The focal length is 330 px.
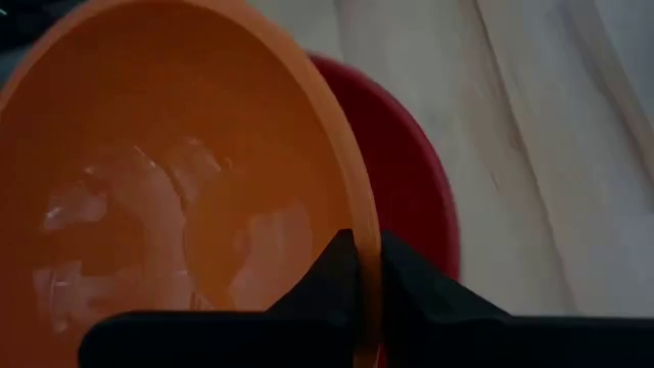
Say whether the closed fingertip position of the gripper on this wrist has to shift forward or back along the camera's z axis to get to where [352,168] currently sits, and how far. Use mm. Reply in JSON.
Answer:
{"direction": "back", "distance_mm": 18}

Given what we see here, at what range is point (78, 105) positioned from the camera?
0.16 m

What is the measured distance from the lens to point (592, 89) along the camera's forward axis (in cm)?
27.7

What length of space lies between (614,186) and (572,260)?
67 mm

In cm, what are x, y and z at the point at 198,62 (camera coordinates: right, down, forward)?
(-5.7, -5.3, 14.2)

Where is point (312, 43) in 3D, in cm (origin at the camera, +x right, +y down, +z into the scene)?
(-1.9, -15.2, 35.2)

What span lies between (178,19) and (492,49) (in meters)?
0.28

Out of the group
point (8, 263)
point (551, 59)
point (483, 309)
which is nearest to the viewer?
point (483, 309)

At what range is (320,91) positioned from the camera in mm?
96

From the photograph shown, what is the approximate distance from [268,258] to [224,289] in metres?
0.03

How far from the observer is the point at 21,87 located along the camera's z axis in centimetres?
14.5

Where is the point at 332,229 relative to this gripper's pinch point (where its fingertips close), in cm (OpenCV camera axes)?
(-0.9, -0.2, 1.9)

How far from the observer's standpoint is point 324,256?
3.28 inches

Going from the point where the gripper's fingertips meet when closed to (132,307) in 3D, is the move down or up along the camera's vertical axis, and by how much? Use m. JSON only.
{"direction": "down", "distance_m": 0.041}

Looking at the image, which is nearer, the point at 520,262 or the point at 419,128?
the point at 419,128

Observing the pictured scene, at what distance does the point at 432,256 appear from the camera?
0.626 feet

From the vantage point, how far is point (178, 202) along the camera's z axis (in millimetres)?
165

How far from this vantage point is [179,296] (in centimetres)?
15.9

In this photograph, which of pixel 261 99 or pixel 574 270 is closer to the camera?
pixel 261 99

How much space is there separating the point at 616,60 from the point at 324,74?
0.26 metres

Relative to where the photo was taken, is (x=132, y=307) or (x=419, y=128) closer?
(x=132, y=307)

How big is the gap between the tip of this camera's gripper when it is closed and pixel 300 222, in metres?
0.04

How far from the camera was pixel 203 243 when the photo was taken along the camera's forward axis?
0.16m

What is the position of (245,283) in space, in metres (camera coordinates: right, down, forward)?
(-0.038, 0.044, 0.150)

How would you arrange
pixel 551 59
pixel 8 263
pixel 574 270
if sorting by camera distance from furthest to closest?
1. pixel 551 59
2. pixel 574 270
3. pixel 8 263

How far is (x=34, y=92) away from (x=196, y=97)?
0.07 metres

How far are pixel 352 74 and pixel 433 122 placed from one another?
0.12 meters
